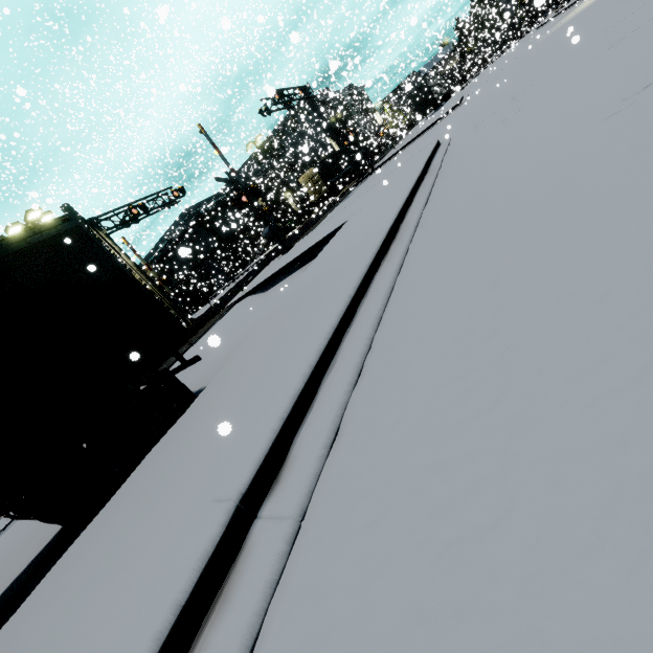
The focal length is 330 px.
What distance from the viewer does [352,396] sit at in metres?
2.84

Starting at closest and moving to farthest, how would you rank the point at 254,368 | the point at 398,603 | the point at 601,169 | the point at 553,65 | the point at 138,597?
the point at 398,603
the point at 138,597
the point at 601,169
the point at 254,368
the point at 553,65

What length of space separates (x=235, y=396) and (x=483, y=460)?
3.06 m

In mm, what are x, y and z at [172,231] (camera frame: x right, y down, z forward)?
(-20333, -12454, 44341)

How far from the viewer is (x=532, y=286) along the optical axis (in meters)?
2.43

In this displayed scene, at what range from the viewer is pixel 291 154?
66.2m

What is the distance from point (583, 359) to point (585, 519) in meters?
0.81

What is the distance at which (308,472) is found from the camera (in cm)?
228

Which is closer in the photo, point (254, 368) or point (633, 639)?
point (633, 639)

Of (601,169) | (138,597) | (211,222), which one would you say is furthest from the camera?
(211,222)

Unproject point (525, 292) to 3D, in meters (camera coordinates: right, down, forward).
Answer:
(1.45, -0.25, 2.42)

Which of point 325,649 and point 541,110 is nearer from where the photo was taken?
point 325,649

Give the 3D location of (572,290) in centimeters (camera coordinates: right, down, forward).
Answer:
(157, -23, 213)

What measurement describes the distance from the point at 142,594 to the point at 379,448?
1.74 metres

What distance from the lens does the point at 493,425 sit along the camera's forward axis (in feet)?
5.70

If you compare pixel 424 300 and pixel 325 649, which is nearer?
pixel 325 649

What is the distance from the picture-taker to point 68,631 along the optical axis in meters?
2.31

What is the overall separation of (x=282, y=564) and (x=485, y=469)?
48.2 inches

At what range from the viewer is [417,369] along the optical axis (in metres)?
2.53

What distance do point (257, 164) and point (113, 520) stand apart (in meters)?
76.2

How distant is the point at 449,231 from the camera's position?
455cm

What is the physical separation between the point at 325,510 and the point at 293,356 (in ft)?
6.40

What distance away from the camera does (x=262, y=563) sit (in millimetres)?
1919
